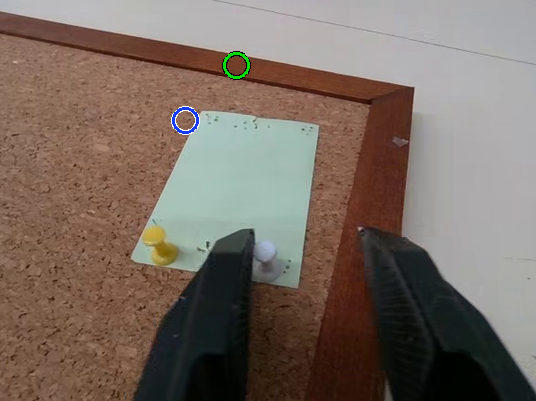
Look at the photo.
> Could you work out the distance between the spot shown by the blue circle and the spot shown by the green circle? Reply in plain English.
About 4.5 cm, straight-line.
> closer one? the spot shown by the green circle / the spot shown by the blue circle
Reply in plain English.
The spot shown by the blue circle is closest.
